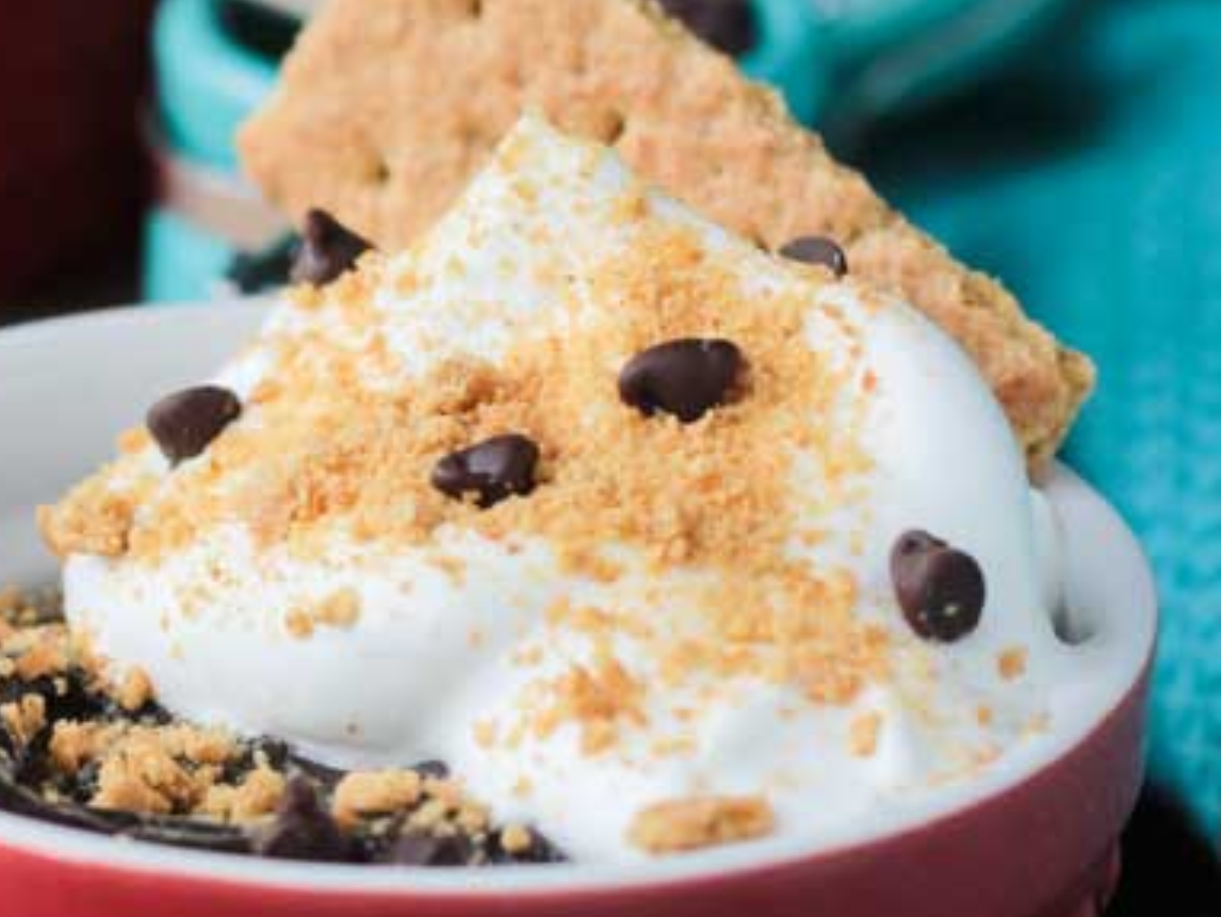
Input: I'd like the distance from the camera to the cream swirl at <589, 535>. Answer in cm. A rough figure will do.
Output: 42 cm
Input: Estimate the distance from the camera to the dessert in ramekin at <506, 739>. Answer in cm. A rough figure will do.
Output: 42 cm
